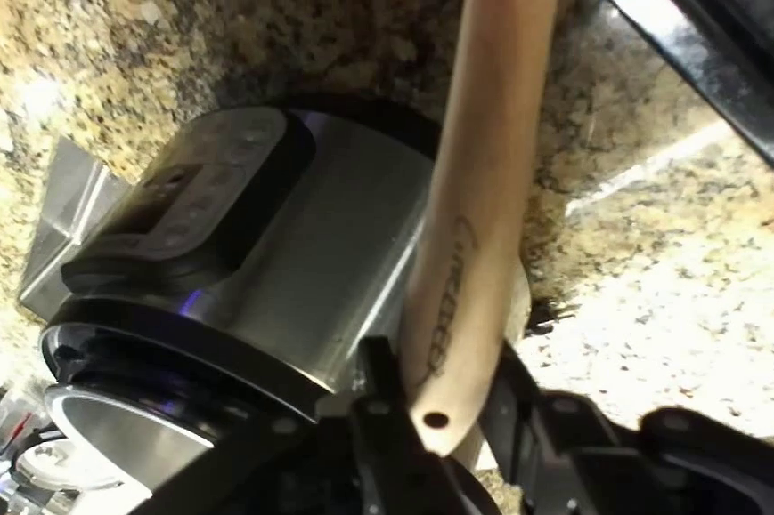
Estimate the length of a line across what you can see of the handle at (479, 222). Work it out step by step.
Real span: about 2.1 cm
Opposite edges: (426, 212), (520, 231)
Apparent span = sqrt((520 - 426)^2 + (231 - 212)^2) = 96 px
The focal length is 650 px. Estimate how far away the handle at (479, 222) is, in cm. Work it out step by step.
Distance = focal length * real span / apparent span = 650 * 2.1 / 96 = 14.2 cm
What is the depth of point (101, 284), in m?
0.29
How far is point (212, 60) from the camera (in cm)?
39.5
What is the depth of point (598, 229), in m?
0.37
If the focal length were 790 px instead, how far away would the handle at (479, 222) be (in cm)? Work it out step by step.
Distance = focal length * real span / apparent span = 790 * 2.1 / 96 = 17.3 cm
